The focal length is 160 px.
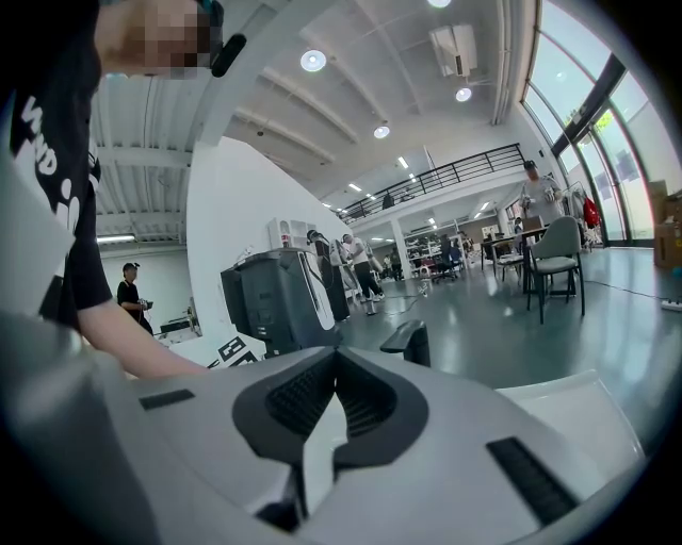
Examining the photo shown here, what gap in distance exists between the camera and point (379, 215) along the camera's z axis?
5801 mm

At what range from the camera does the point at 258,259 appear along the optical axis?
1125mm

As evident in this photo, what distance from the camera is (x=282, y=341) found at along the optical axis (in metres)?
1.10

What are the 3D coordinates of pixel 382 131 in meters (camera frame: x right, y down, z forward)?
(1.201, -4.156, 3.889)

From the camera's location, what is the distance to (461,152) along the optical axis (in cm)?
401.5

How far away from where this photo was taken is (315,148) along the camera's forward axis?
5.36 m

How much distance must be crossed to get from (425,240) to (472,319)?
14.463 ft

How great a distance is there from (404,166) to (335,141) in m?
3.27

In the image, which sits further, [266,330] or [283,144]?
[283,144]

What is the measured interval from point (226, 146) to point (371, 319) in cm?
384.8

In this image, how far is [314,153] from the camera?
5687 mm

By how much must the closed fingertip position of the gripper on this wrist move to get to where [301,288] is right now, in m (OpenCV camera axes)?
(-0.324, 0.106, 1.164)

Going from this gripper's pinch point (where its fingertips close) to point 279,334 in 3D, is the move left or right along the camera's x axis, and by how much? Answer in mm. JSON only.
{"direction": "left", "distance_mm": 458}

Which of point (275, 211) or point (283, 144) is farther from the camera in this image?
point (283, 144)

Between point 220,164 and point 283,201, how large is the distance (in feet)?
4.34

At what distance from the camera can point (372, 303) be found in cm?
280.2

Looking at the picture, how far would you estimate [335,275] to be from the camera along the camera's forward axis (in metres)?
2.48

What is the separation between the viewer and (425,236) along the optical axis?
5.38 meters

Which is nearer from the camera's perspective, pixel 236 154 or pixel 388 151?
pixel 236 154

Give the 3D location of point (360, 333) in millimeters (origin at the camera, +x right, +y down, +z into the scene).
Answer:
(213, 735, 1755)

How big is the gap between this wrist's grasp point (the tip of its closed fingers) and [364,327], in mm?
1956

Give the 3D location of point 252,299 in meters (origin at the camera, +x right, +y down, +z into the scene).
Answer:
(-0.730, 0.246, 1.195)

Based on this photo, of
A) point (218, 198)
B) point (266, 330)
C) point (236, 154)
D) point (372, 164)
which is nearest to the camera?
point (266, 330)

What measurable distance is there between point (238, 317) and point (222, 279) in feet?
1.19

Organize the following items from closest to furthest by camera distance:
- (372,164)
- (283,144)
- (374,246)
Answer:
(283,144) < (372,164) < (374,246)

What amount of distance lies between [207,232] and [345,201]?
25.223 ft

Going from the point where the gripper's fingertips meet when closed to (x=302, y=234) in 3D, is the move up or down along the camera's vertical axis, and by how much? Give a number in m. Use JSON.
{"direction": "up", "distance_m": 0.681}
